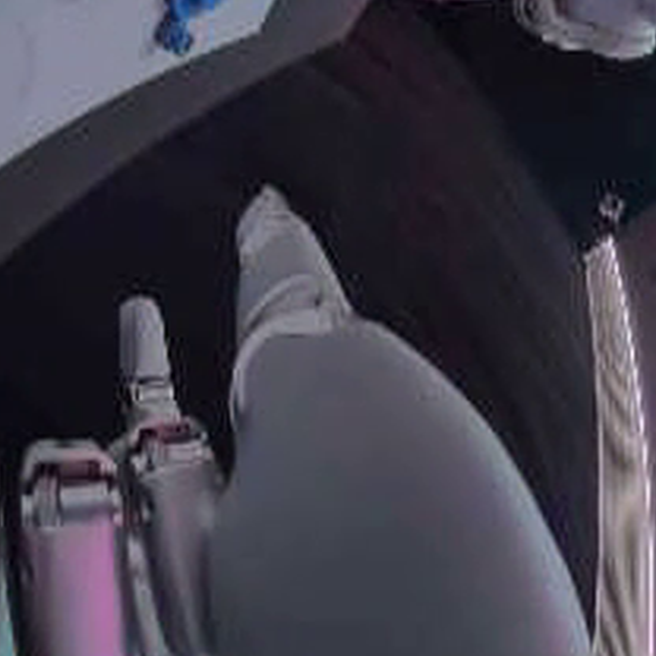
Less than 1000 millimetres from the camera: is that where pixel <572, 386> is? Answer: No.
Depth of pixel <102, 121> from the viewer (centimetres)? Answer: 27.0 centimetres.
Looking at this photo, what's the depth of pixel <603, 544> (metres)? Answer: 1.424 metres.
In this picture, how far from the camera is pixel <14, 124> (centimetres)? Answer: 17.8 centimetres.
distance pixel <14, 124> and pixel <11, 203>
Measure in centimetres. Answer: 7.4 centimetres.
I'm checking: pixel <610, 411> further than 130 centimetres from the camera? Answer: Yes.
